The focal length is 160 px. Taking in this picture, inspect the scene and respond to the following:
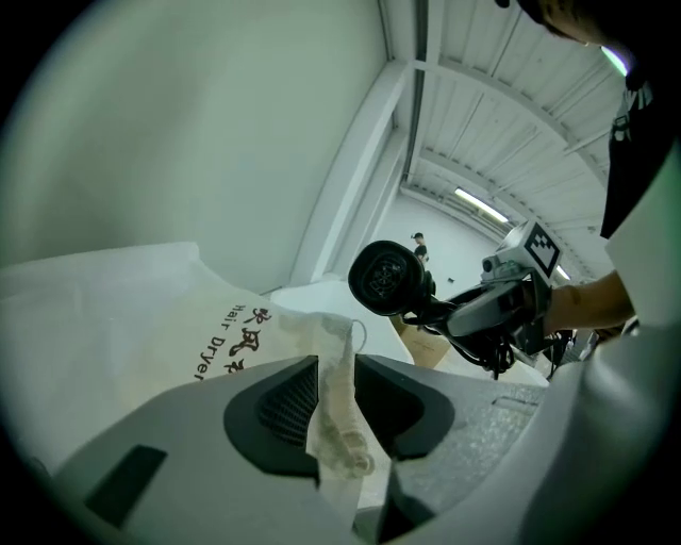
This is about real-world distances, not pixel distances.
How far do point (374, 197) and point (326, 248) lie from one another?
3.942 feet

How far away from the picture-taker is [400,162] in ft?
7.949

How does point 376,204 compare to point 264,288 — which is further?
point 376,204

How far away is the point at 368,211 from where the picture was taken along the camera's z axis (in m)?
1.952

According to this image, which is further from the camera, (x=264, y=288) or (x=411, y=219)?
(x=411, y=219)

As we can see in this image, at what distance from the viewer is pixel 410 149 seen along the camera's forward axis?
220.6 cm

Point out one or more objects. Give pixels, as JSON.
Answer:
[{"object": "bag", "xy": [149, 319]}]

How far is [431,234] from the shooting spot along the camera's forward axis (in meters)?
3.738

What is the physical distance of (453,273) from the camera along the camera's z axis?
374.8 cm

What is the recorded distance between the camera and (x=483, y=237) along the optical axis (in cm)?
336.8

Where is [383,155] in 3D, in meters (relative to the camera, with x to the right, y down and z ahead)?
(0.563, -1.524, 1.773)

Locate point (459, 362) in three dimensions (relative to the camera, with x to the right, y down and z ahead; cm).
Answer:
(209.9, 157.5, 223.9)

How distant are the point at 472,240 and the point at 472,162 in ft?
7.498

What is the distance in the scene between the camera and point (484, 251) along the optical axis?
11.208 ft

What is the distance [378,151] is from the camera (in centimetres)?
163.9

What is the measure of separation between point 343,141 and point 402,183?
127.37 inches

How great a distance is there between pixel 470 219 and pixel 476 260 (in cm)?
112.9

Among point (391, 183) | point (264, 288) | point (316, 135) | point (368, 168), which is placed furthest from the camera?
point (391, 183)
